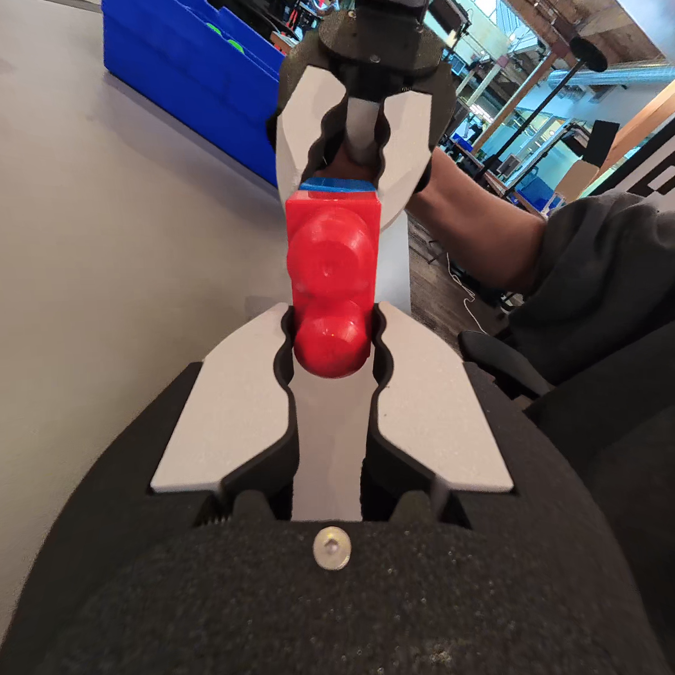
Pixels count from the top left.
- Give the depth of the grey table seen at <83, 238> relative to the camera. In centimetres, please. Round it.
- around 20 centimetres
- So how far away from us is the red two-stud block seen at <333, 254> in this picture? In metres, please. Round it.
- around 0.10 metres
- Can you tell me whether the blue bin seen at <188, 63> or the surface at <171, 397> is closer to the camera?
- the surface at <171, 397>
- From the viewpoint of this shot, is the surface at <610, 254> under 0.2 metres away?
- no
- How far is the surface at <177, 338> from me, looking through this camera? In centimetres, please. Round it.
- around 20 centimetres
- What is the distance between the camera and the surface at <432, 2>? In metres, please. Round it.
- around 1.91 metres
